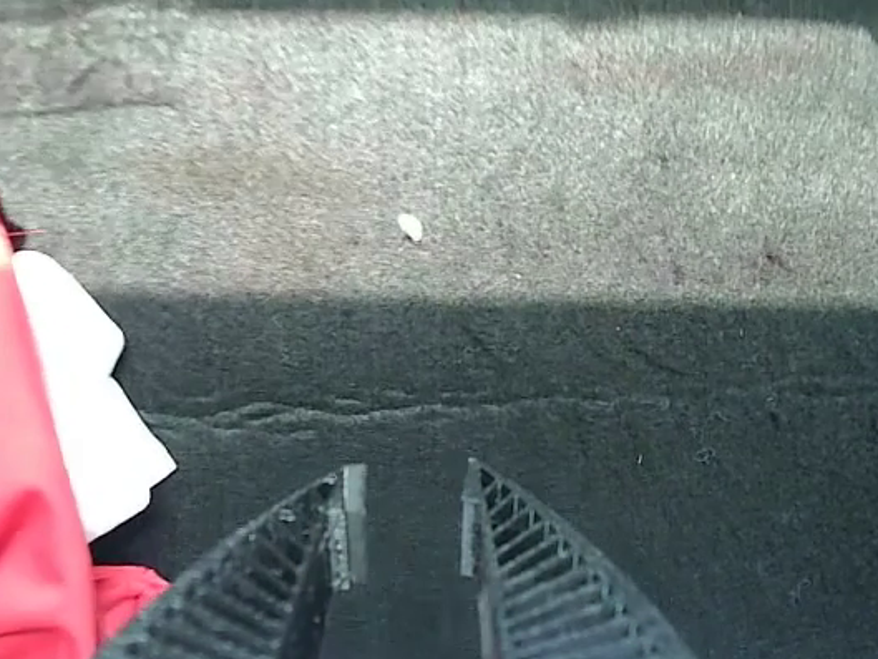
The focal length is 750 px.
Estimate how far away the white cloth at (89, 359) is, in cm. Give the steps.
Physical size ≈ 8.7 cm
Endpoints: (62, 268), (135, 515)
Apparent size = sqrt((135 - 62)^2 + (515 - 268)^2) = 258 px
Distance from the camera = focal length * physical size / apparent size = 750 * 8.7 / 258 = 25.3 cm
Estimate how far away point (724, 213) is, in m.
0.259
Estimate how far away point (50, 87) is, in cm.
25.1
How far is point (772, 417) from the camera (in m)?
0.267
